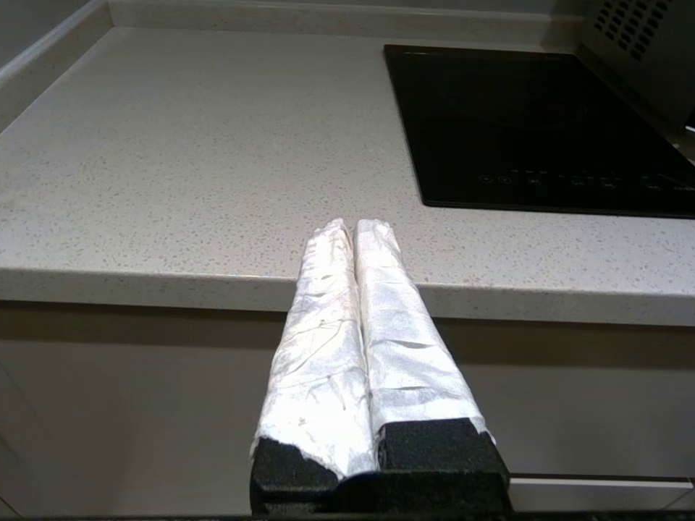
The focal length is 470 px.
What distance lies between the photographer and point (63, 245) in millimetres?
376

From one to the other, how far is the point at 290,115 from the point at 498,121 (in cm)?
25.7

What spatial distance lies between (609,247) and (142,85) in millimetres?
581

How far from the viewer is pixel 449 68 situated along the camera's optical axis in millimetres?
723

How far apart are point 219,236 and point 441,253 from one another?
0.191 metres

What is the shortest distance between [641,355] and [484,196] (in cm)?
22.5

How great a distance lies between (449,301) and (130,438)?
445mm

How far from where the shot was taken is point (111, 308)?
0.406 m

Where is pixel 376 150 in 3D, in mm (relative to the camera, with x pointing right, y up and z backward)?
(32, 123, -534)

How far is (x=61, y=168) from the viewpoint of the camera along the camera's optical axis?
45.5 centimetres

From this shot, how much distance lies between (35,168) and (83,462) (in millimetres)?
413

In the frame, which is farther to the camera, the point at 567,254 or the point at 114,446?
the point at 114,446

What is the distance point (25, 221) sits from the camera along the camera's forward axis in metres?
0.394

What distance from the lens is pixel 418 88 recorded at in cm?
66.2

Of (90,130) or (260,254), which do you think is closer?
(260,254)

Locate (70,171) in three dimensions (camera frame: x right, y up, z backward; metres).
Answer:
(-0.279, 0.090, -0.452)

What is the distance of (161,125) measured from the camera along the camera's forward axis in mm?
537

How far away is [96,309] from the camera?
0.406 meters

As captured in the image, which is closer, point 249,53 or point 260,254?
point 260,254

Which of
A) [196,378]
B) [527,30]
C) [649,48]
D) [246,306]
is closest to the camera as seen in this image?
[246,306]

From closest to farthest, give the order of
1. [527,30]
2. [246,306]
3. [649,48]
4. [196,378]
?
[246,306] < [196,378] < [649,48] < [527,30]

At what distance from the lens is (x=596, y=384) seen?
1.731 ft

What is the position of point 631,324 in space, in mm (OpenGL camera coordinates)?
(265, -60, -463)
